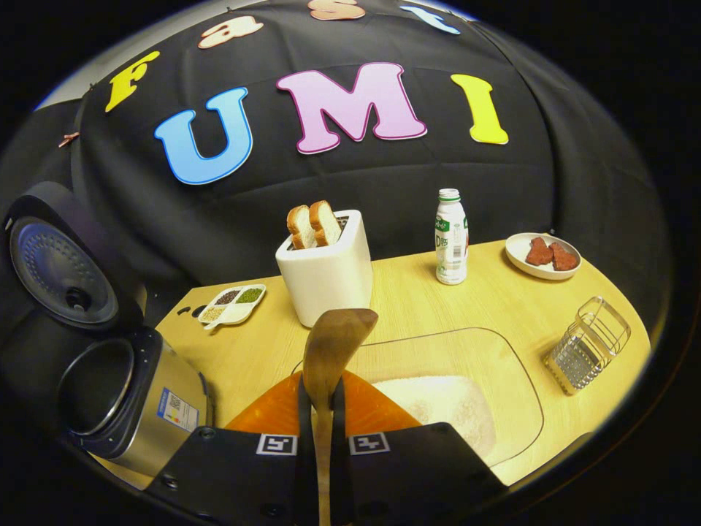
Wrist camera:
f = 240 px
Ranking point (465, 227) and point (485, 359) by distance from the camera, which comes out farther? Point (465, 227)
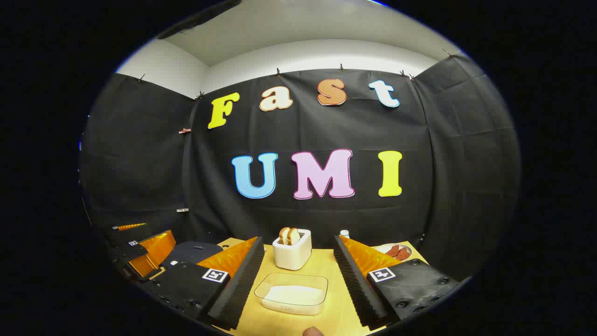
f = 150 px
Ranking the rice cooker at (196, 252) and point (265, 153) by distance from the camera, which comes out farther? Point (265, 153)
